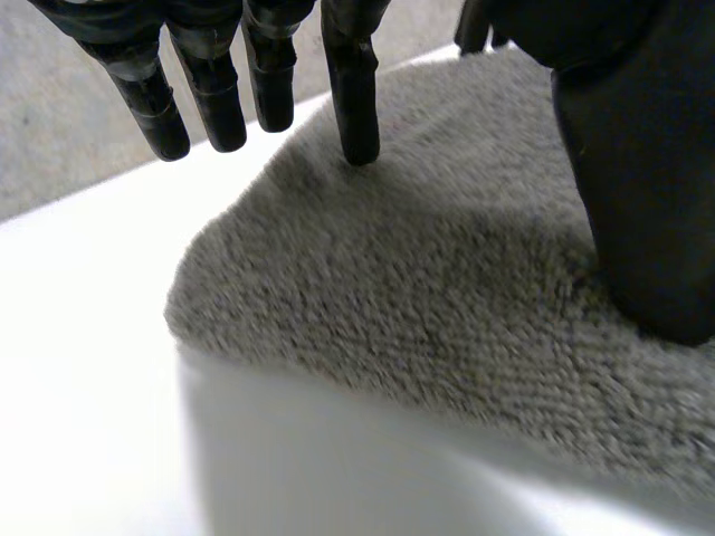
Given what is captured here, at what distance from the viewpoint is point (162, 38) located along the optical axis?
58.4 centimetres

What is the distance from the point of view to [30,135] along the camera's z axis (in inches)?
21.49

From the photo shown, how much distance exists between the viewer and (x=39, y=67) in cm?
52.9

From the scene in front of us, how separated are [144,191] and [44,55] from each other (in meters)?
0.203

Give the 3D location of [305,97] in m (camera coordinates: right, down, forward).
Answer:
(-0.085, -0.280, 0.701)

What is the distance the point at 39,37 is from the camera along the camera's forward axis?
1.704 ft

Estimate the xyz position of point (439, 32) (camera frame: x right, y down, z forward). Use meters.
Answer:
(0.146, -0.432, 0.786)

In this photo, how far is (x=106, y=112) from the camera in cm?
57.8

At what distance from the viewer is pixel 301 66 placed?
2.246ft

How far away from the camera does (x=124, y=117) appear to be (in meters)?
0.590

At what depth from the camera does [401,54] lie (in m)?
0.762

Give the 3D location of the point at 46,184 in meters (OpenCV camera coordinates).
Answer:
(-0.410, -0.114, 0.570)

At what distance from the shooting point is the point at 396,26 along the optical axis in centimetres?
74.1
